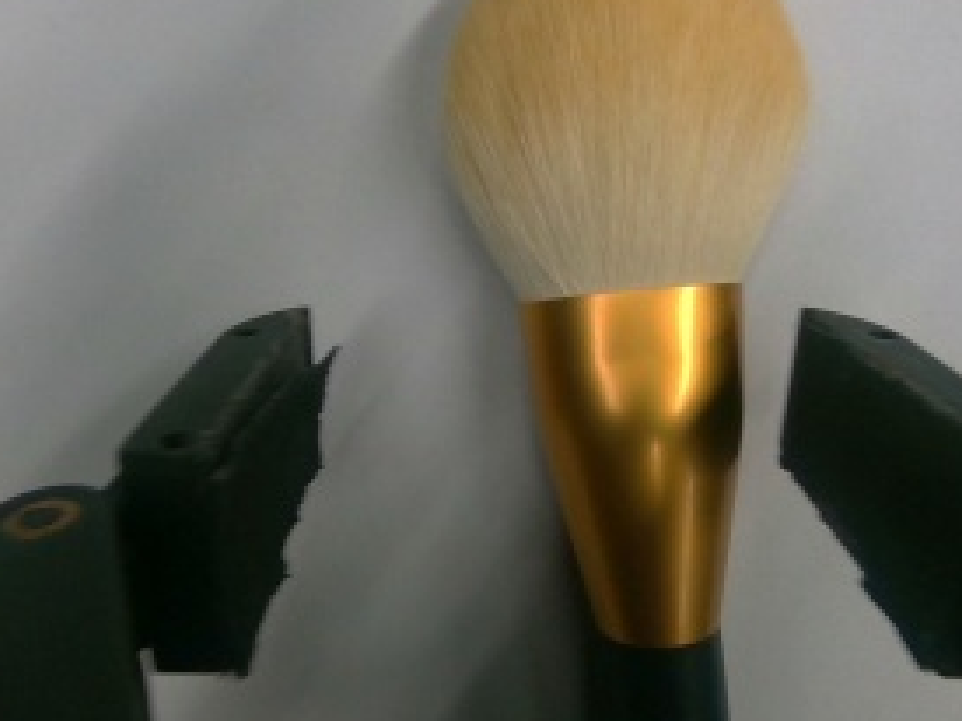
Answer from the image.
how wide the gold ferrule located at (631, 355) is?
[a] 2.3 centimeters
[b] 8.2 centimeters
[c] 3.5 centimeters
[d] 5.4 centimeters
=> [a] 2.3 centimeters
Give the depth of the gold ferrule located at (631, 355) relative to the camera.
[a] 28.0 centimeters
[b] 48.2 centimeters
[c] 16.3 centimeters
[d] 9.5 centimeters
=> [d] 9.5 centimeters
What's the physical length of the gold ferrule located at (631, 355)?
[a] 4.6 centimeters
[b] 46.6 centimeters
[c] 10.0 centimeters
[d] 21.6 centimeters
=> [a] 4.6 centimeters
